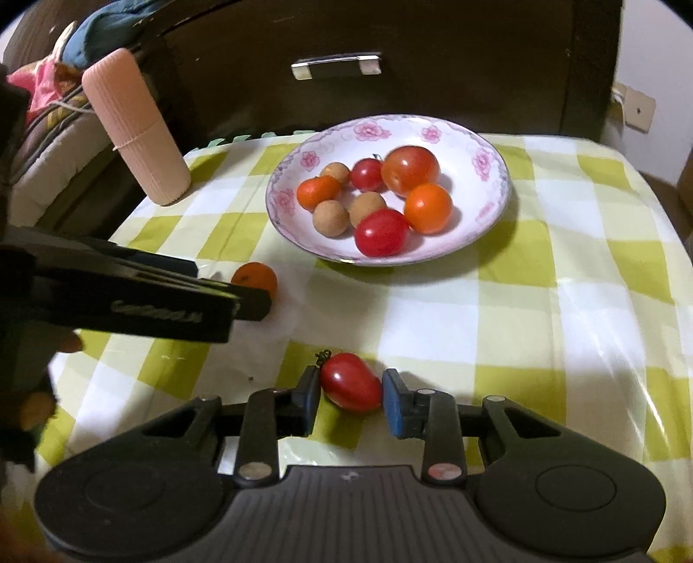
**Question:** Reading across the image the way English is read, which one comes earlier, the pink cylinder near (116, 90) or the red tomato near (350, 383)?
**Answer:** the pink cylinder

**Question:** If a robot used the pink cylinder near (116, 90)'s position as its estimate of where the red tomato near (350, 383) is, which way would that estimate be off in the image, left or right?
**Answer:** left

**Question:** If the photo is rotated 90 degrees clockwise, which ends up farther right: the red tomato near (350, 383) or the pink cylinder near (116, 90)?
**Answer:** the pink cylinder

